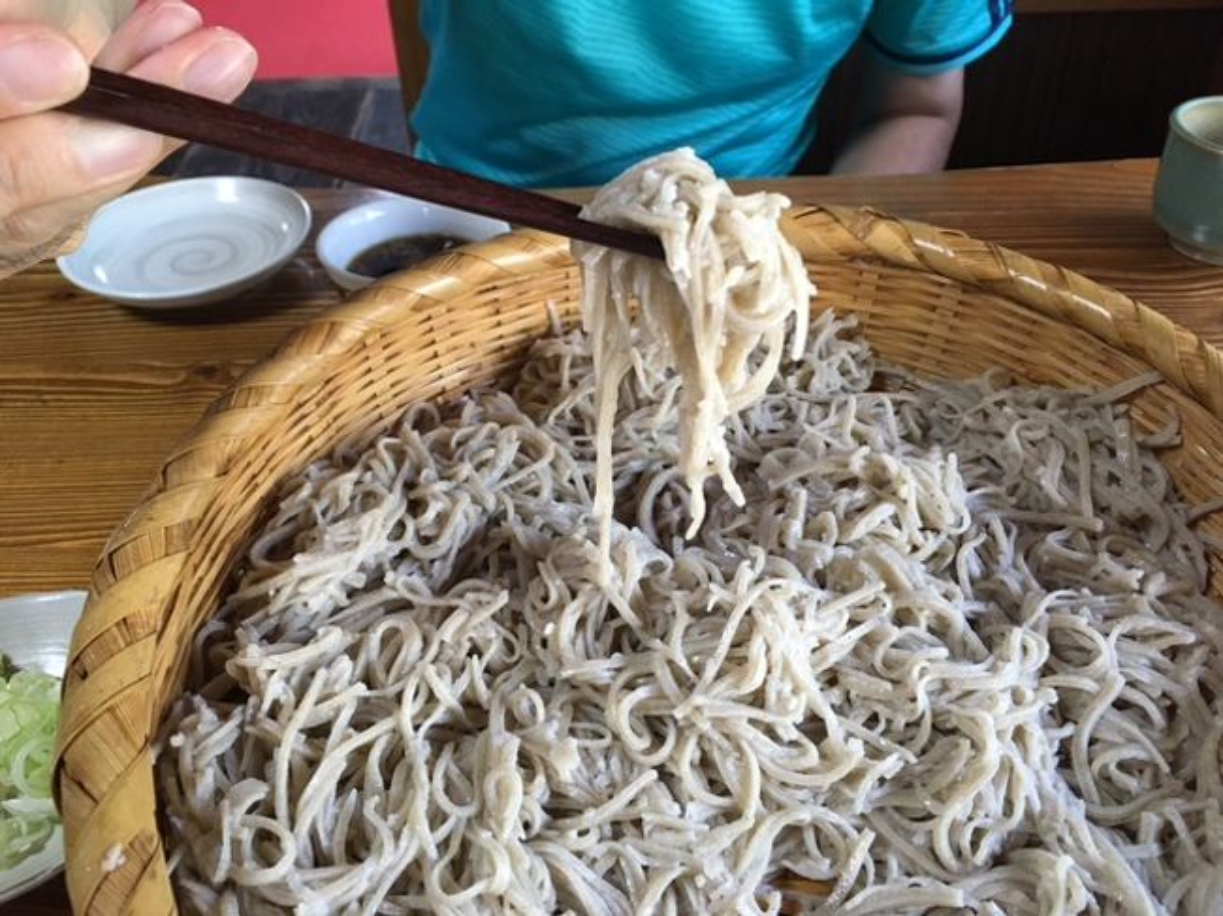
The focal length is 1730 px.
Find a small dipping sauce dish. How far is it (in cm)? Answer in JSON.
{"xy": [394, 237], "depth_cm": 80.6}
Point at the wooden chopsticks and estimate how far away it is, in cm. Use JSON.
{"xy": [335, 158], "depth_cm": 52.1}
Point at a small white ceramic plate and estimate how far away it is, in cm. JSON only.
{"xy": [189, 241], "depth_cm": 81.1}
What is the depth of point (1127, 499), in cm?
70.2
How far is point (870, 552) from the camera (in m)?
0.67
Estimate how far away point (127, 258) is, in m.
0.80
